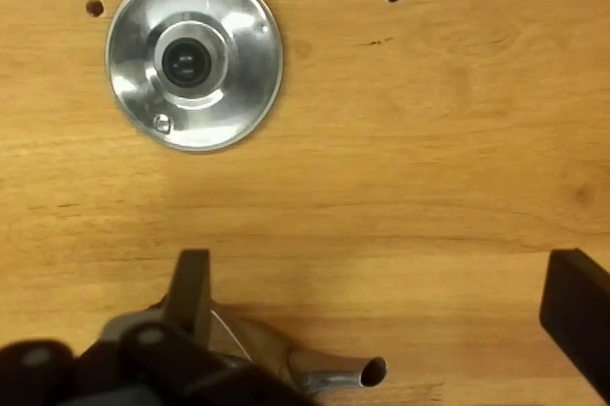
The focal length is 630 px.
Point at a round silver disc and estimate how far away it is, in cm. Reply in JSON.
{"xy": [194, 49], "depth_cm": 31.1}
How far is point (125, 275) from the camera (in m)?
0.369
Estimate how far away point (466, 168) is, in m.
0.346
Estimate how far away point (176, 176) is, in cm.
35.5
